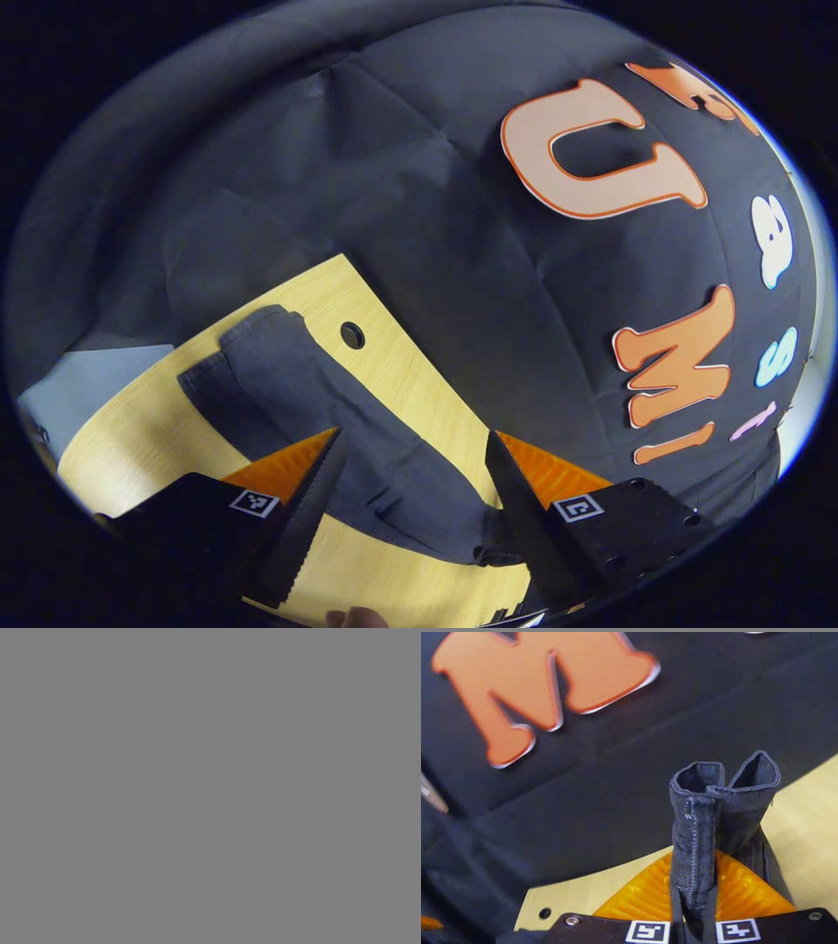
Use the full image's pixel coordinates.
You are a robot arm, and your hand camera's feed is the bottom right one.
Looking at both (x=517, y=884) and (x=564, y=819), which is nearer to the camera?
(x=564, y=819)

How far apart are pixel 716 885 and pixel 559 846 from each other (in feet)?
1.94

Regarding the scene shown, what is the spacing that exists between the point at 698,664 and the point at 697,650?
29mm

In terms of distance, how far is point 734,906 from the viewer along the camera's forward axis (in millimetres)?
87

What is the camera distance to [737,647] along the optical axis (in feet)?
1.15

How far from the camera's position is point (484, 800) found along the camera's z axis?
1.794 feet

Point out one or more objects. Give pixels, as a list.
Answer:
- jeans (718, 809)

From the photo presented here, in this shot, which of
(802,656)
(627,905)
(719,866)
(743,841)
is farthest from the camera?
(802,656)

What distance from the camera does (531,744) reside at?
456 mm

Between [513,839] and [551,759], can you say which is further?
[513,839]

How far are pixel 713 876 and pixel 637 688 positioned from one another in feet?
1.22

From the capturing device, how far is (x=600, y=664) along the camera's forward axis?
14.40 inches

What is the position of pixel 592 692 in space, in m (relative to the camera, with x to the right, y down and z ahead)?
(-0.070, -0.178, 0.396)

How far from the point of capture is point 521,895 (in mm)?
767

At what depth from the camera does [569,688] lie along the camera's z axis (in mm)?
389

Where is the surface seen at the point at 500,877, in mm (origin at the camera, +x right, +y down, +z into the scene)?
(-444, 354, 712)

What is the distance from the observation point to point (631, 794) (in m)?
0.54

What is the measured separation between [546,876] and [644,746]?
564 mm
